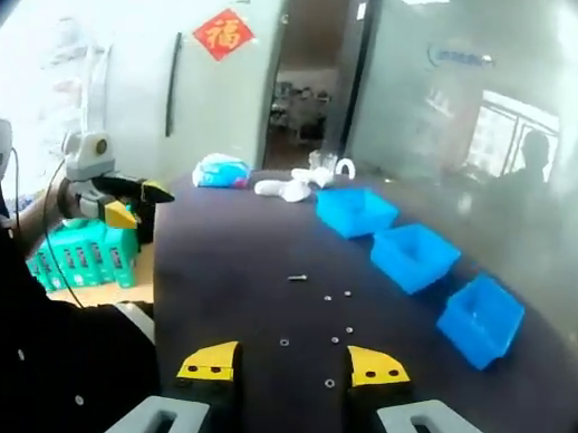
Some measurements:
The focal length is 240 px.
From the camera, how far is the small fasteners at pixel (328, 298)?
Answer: 12.1 inches
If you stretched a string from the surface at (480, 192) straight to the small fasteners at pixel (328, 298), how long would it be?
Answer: 20.1 inches
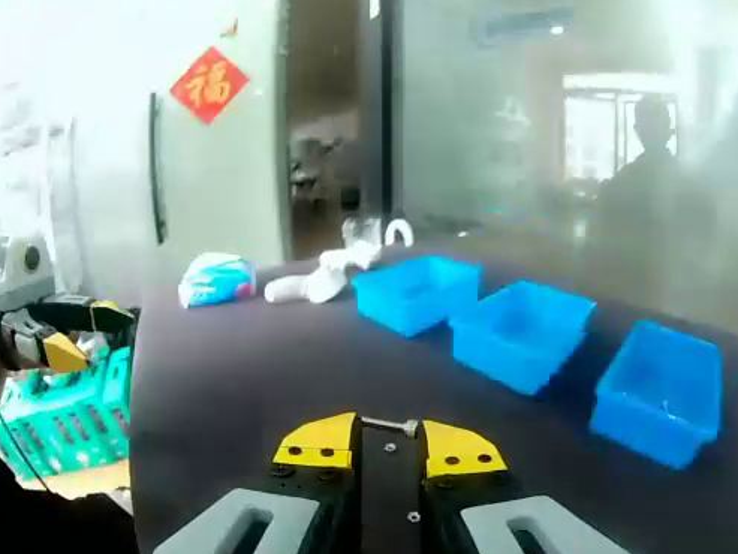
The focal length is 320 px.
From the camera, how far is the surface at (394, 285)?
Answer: 19.5 inches
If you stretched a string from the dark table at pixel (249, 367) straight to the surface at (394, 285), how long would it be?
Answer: 10.0 inches
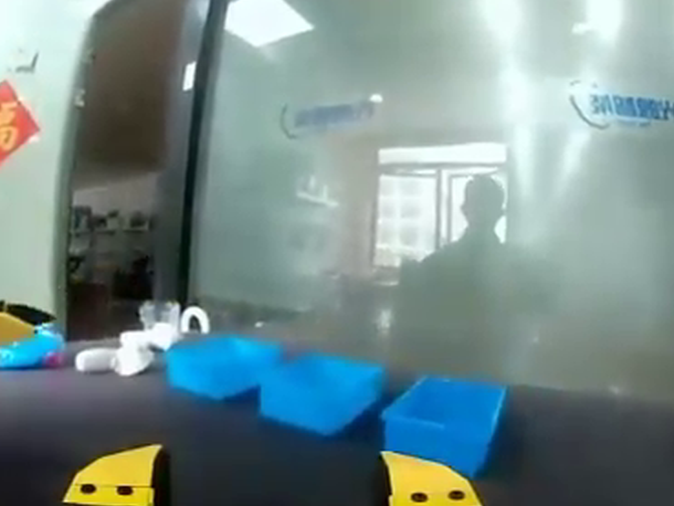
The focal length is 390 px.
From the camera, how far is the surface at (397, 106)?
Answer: 30.1 inches
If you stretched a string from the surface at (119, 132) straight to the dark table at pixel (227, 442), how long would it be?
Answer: 55.7 inches
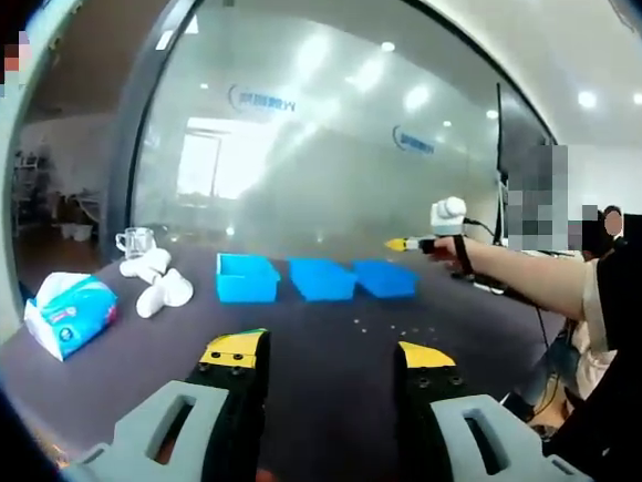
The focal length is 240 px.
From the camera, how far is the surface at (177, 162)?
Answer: 24.4 inches
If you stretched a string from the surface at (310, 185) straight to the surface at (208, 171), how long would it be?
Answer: 13.6 inches
